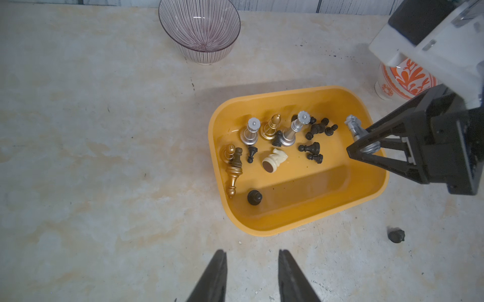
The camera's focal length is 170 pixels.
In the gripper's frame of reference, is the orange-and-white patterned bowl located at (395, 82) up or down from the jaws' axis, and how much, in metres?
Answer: up 0.065
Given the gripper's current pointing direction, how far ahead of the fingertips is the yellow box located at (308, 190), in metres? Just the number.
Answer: 0.159
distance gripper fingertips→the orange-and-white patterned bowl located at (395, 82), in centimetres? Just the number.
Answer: 38.2
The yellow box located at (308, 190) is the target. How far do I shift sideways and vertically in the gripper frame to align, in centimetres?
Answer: right 10.0; down 7.9
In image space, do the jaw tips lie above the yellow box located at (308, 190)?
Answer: no
